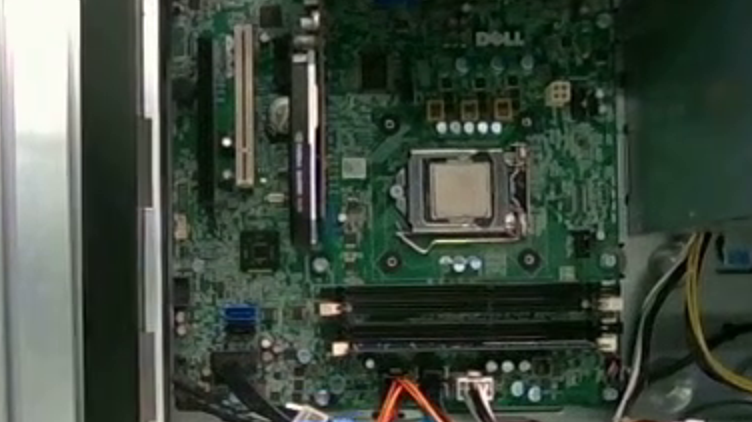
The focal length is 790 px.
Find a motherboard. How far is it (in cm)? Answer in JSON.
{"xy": [393, 171], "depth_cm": 43.0}
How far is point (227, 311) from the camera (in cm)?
42.2
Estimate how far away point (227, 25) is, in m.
0.433
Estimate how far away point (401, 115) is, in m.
0.431
